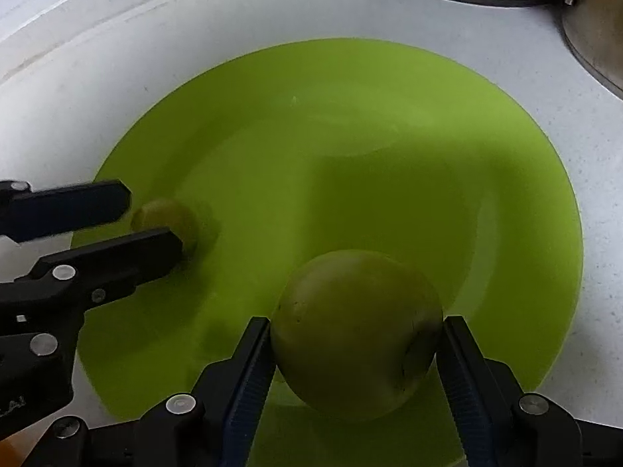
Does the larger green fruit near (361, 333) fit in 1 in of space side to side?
nope
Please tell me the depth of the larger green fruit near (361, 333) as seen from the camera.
3.6 in
